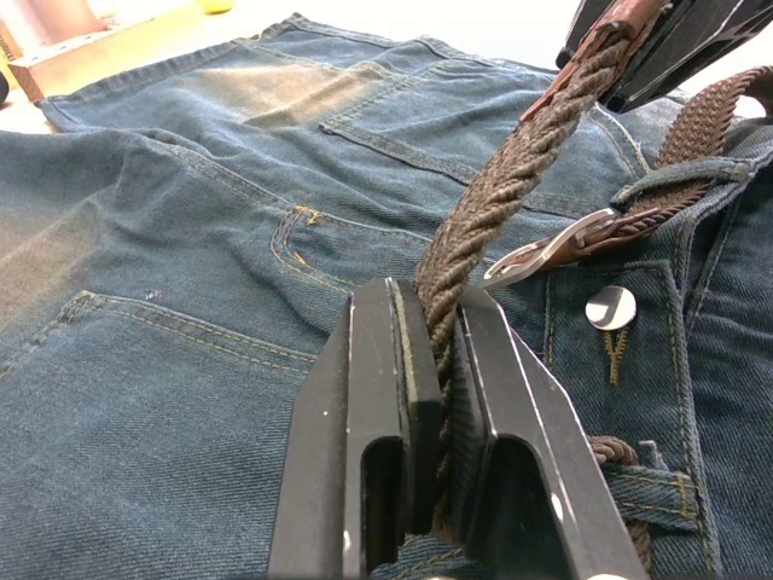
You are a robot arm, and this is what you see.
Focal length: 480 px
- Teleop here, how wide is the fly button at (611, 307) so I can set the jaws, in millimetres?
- 18mm
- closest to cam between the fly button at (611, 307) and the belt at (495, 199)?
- the belt
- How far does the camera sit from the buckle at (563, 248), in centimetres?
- 17.5cm
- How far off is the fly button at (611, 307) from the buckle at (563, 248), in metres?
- 0.028m
